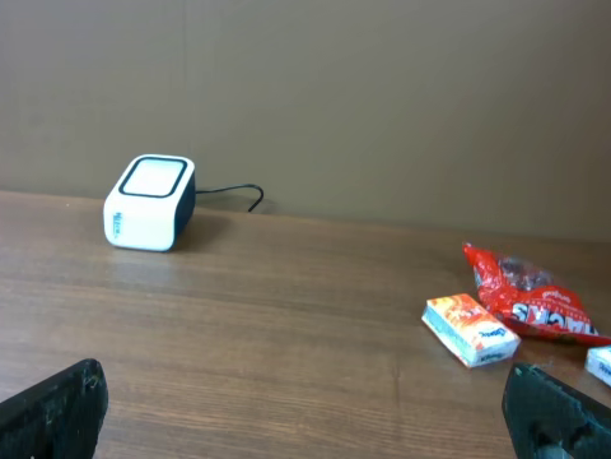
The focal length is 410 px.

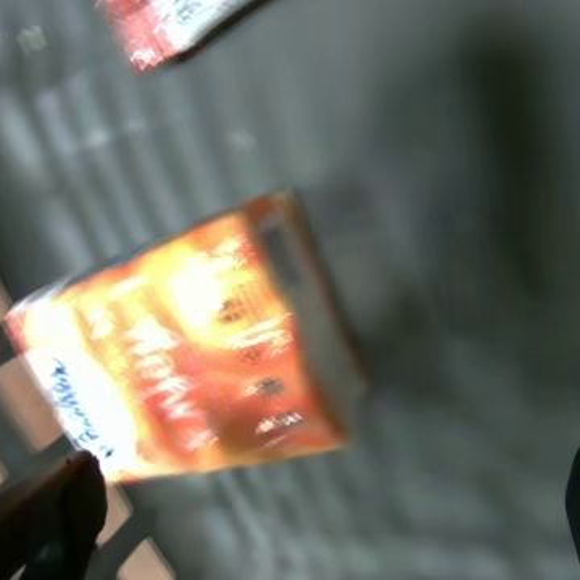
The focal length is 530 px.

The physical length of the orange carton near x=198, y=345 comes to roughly 3 inches.
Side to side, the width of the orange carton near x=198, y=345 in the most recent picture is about 2 inches.
